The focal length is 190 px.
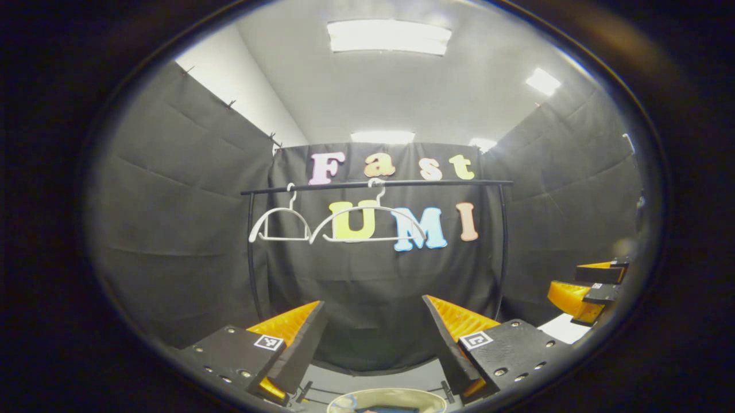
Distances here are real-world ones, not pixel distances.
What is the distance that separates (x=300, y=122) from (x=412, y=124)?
1.960 meters

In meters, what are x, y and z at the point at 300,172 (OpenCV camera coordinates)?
(-0.551, -0.324, 1.409)

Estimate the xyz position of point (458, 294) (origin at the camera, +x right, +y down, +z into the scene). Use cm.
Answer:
(54.1, 58.9, 88.7)

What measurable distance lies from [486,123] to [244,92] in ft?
11.460

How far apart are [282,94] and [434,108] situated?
233.9cm

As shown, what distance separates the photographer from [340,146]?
1.516 m

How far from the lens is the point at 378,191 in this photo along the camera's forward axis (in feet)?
4.047

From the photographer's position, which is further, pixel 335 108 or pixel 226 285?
pixel 335 108

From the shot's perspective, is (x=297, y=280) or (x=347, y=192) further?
(x=347, y=192)

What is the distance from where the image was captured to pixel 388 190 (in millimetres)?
1229

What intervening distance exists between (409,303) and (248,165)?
1542 mm

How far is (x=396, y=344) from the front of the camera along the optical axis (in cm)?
80.2

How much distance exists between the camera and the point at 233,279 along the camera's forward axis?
83.8 centimetres

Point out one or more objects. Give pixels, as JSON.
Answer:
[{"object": "rail", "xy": [376, 184]}]

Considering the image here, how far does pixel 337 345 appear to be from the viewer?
0.828 metres

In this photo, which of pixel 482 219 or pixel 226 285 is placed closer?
pixel 226 285

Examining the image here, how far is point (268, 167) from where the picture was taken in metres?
1.421

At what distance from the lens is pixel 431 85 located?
6.073 feet
